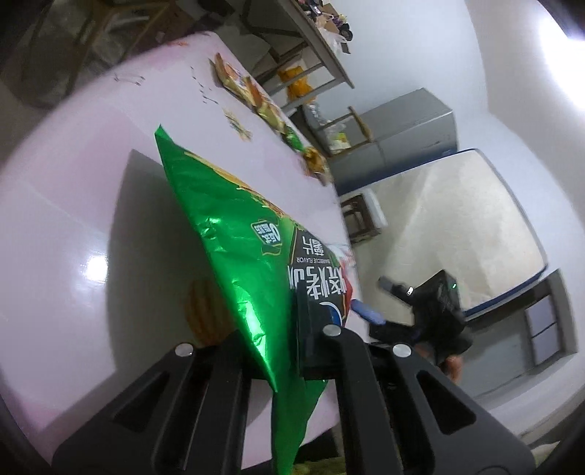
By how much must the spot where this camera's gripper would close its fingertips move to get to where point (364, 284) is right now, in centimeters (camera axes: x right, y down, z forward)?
(58.7, 38.9, 161.1)

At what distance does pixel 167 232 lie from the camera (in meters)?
0.14

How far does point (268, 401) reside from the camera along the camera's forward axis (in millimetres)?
154

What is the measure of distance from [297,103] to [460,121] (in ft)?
8.53

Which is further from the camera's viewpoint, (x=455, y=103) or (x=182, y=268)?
(x=455, y=103)

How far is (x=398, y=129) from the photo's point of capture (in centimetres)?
181.6

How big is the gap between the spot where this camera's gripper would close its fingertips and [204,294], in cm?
7.1

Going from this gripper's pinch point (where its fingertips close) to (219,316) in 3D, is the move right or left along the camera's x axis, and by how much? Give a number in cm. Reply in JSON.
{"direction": "left", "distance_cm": 5.6}

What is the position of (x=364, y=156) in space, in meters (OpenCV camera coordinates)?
(0.706, -0.751, 2.047)

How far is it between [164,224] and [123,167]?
0.06m

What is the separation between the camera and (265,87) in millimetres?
1569

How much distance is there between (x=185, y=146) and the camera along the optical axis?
0.19 m

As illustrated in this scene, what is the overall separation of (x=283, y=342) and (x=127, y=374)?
9.2 cm

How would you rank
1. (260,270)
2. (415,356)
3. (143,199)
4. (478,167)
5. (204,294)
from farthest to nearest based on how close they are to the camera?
(478,167)
(204,294)
(143,199)
(260,270)
(415,356)

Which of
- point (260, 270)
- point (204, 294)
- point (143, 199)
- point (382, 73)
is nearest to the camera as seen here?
point (260, 270)

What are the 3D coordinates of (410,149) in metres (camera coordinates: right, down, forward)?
(1.189, -0.842, 1.941)

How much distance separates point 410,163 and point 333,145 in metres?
0.85

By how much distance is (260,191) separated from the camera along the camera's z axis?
0.29 m

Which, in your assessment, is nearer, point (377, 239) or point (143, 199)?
point (143, 199)

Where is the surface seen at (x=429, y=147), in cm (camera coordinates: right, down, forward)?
(141.4, -87.8, 188.9)

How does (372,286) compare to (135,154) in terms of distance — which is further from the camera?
(372,286)

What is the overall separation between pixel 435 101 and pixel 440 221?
50.28 inches

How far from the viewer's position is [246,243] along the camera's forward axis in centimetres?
9.9

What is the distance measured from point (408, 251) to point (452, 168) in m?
1.01

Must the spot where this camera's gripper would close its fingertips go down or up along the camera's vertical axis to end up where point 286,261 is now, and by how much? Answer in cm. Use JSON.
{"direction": "up", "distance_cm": 2.0}

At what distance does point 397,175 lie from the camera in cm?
204.9

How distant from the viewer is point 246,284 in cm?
8.3
